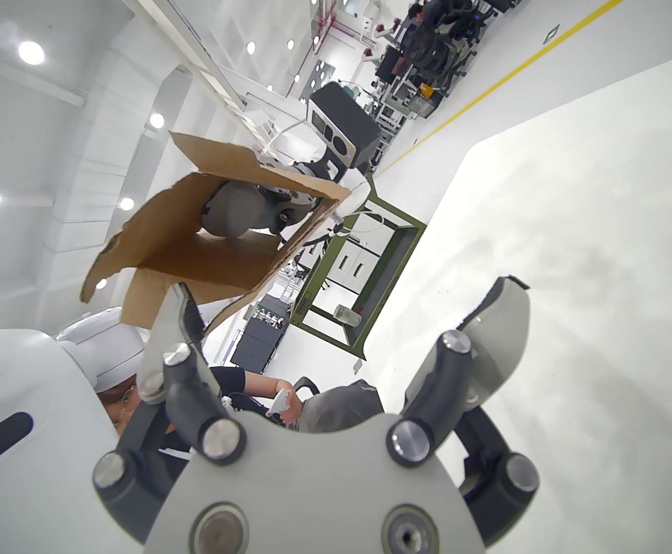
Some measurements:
pixel column 483, row 192 distance to camera - 463 mm
measured depth of pixel column 64, row 435 - 239 mm
viewer distance to pixel column 137, row 127 - 3587 mm
more distant of pixel column 484, row 114 / pixel column 589, row 353 - pixel column 484, row 114
pixel column 483, row 192–pixel column 484, row 114 distance - 2353 mm
pixel column 439, row 305 depth (from camera) - 451 mm
